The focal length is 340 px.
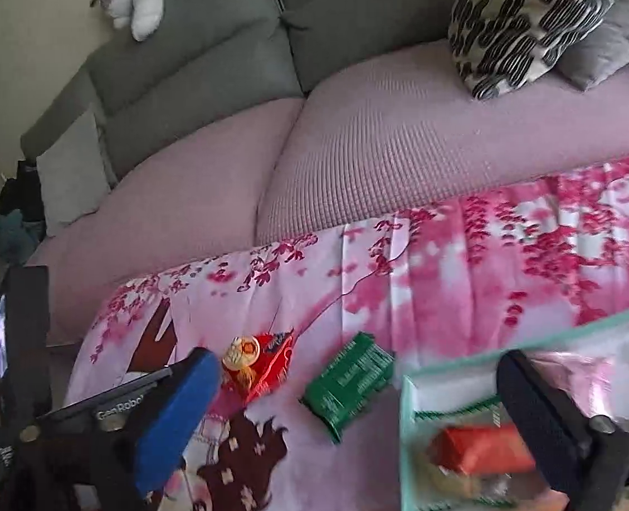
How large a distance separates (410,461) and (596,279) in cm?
19.9

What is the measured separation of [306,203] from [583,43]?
462mm

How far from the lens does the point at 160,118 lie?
36.82 inches

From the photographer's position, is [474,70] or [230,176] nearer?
[474,70]

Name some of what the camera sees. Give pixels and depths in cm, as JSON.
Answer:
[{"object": "orange-red packet", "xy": [482, 449], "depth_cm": 13.0}, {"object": "green packet", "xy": [349, 379], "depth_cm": 23.5}, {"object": "teal-rimmed box", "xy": [407, 415], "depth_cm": 20.0}, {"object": "red packet", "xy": [259, 363], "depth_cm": 25.7}]

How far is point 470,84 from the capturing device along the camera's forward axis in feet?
1.335

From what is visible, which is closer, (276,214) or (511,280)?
(511,280)

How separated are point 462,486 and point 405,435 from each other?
0.050 m

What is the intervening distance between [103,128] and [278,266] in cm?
114.0

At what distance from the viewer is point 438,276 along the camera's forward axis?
0.921ft

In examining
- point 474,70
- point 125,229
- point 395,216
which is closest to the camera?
point 395,216

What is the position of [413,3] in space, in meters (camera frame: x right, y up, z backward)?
(0.214, 0.598, -0.623)

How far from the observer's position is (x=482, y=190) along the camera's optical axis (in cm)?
32.8

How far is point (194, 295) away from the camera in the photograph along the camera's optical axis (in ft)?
1.351

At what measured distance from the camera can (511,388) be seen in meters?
0.089

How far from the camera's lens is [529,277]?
238mm

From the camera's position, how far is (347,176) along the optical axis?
43.5 centimetres

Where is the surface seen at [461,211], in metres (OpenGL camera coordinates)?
(0.144, 0.044, -0.315)
